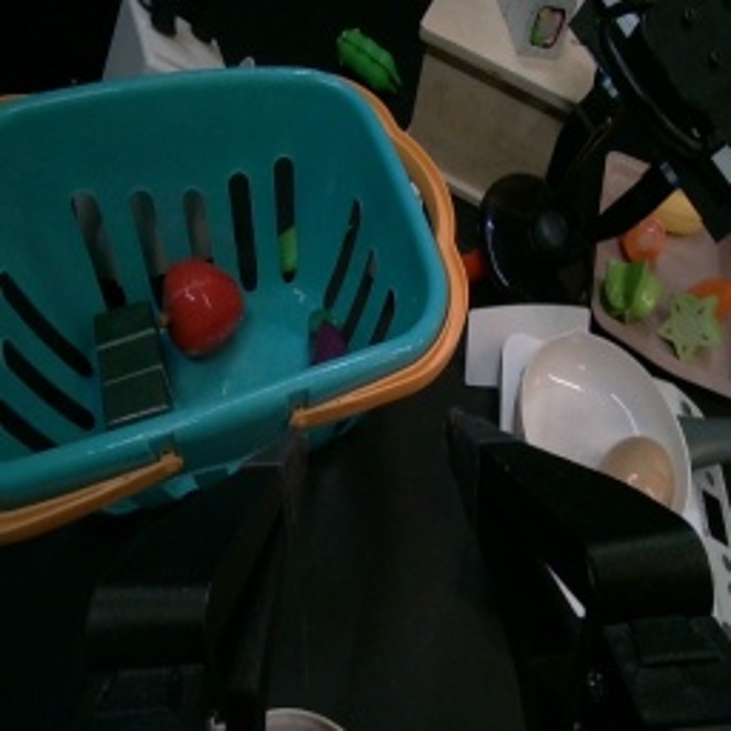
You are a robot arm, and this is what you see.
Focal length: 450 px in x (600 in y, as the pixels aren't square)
[request] Give an estimate of the distance between the teal basket at (201, 258) and the red tomato at (195, 304).
[A] 45 mm
[B] 21 mm
[C] 95 mm
[reply] A
[request] Which lies at a shorter distance from the camera: the teal basket at (201, 258) or point (227, 444)?
[A] point (227, 444)
[B] the teal basket at (201, 258)
[reply] A
[request] Now find how far point (326, 252) is from point (227, 444).
[A] 49 mm
[B] 77 mm
[C] 120 mm
[D] 189 mm
[reply] D
[request] Distance, point (466, 92) to point (589, 435)?
[A] 124 mm
[B] 59 mm
[C] 258 mm
[reply] C
[request] Camera distance of point (138, 75)?
[A] 151 mm
[B] 275 mm
[reply] B
